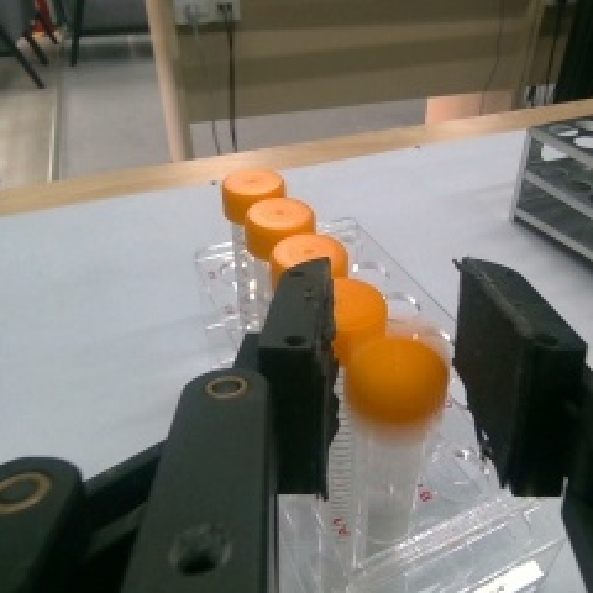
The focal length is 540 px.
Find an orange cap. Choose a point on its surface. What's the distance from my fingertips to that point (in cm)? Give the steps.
Where the fingertips would meet: pixel (388, 306), depth ≈ 11.2 cm
Orange cap: pixel (250, 184), depth ≈ 17.4 cm
Forward = object depth − fingertip depth = 17.4 − 11.2 = 6.2 cm
Right of the fingertips ≈ -3.9 cm
Down from the fingertips ≈ -3.8 cm
Distance = √(forward² + right² + down²) = √(6.2² + (-3.9)² + (-3.8)²) = 8.3 cm
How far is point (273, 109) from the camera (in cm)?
160.7
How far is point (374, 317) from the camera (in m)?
0.106
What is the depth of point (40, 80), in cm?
313.4
